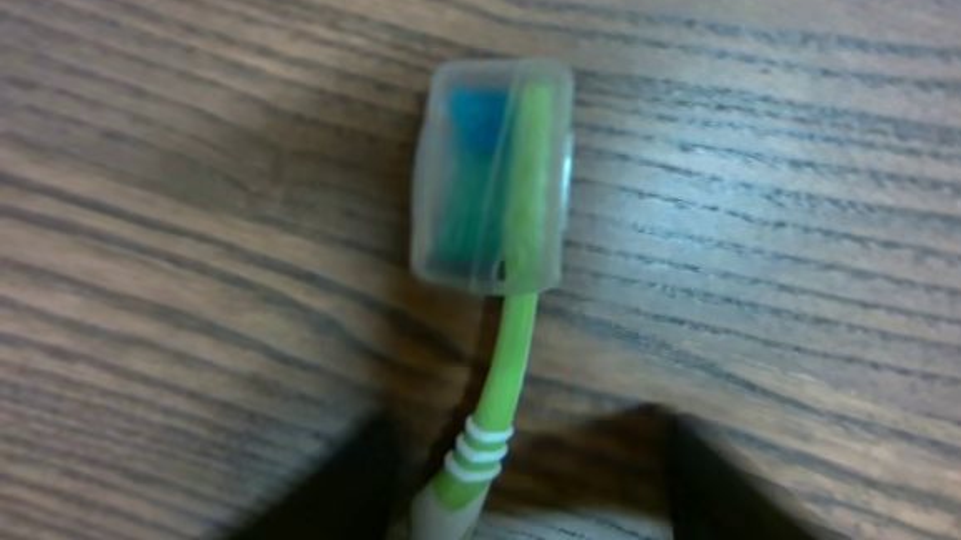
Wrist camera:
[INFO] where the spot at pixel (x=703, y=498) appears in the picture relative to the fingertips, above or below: below
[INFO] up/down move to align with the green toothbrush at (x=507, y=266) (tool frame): 3 cm up
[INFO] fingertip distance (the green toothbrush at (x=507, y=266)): 3 cm
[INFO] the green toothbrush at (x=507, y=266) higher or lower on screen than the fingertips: higher
